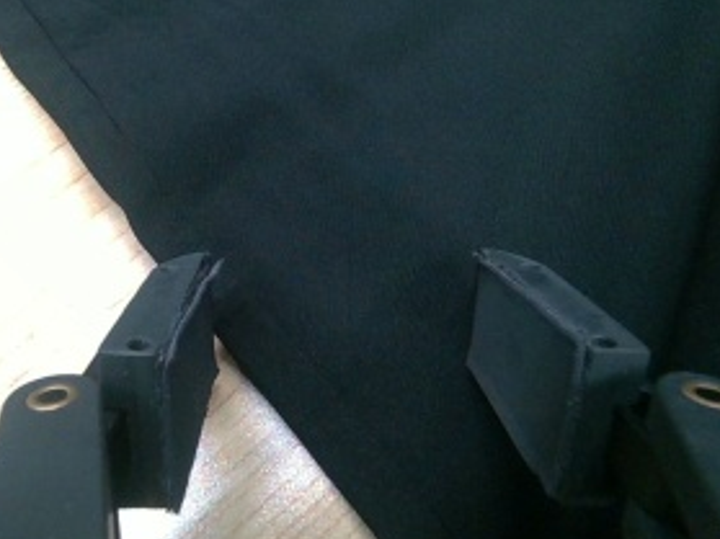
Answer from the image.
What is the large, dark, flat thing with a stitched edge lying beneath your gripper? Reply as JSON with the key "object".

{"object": "cloth"}

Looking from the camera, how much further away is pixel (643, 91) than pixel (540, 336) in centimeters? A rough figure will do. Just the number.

5

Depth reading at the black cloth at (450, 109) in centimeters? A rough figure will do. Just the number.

13

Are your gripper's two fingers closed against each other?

No, they're apart.

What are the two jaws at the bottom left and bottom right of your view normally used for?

They are used for gripping and holding objects.

